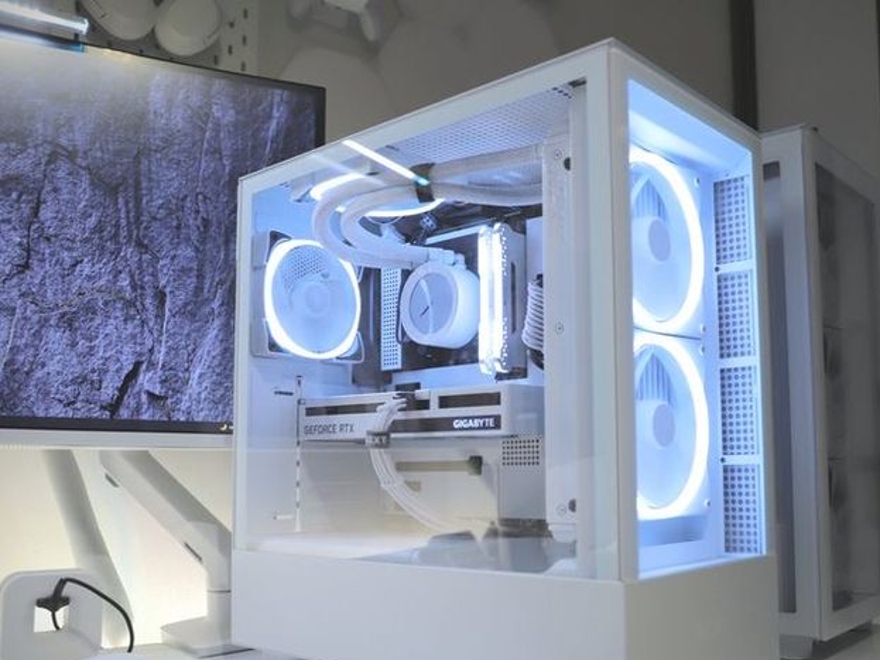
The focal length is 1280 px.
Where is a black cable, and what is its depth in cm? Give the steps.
Position in the image: (96, 592)
Edge pixels: (54, 587), (133, 626)
Size in pixels = √((133 - 54)² + (626 - 587)²) = 88 px
True size ≈ 7.3 cm
Depth = focal length × true size / size in pixels = 1280 × 7.3 / 88 = 106.2 cm
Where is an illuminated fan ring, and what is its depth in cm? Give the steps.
Position in the image: (698, 424)
Edge pixels: (674, 339), (681, 515)
Size in pixels = √((681 - 674)² + (515 - 339)²) = 176 px
True size ≈ 12.7 cm
Depth = focal length × true size / size in pixels = 1280 × 12.7 / 176 = 92.4 cm
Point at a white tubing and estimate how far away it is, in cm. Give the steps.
Position in the image: (397, 197)
Edge pixels: (318, 236), (538, 194)
Size in pixels = √((538 - 318)² + (236 - 194)²) = 224 px
True size ≈ 17.8 cm
Depth = focal length × true size / size in pixels = 1280 × 17.8 / 224 = 101.7 cm
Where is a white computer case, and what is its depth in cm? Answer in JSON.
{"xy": [514, 397], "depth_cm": 91.0}
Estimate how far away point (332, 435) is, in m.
1.042
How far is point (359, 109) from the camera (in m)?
1.374
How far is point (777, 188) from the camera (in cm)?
108.7
